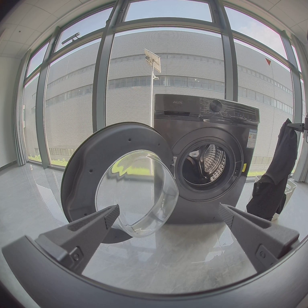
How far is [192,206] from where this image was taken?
1.951ft

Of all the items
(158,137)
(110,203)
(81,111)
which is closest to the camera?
(110,203)

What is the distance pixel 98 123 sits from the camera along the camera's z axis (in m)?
1.101

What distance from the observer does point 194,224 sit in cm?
64.6

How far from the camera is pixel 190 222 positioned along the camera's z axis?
64.2cm

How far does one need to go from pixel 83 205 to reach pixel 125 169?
14.7 centimetres

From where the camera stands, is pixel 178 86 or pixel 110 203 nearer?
pixel 110 203

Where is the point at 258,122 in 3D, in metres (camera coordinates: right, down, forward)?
(0.559, -0.177, 0.387)

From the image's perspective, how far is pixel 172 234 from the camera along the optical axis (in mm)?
593

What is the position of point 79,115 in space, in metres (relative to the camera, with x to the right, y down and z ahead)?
(-0.975, -0.492, 1.178)

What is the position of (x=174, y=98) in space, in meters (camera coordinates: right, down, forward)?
(0.092, -0.261, 0.444)

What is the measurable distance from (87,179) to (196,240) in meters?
0.729

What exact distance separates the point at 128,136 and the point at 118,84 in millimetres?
1153

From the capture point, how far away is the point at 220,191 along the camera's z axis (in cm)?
54.5

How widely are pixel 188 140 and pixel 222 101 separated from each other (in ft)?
0.874

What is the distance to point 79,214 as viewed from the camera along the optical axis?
213 mm

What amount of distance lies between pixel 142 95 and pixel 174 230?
4.230 feet

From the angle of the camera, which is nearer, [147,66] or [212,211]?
[212,211]

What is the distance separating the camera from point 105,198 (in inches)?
10.09

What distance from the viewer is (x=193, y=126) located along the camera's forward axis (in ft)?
1.525

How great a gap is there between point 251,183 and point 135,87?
6.433ft

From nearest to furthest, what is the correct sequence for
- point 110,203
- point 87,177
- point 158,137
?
point 87,177
point 110,203
point 158,137

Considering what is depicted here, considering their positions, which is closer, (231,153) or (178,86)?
(231,153)
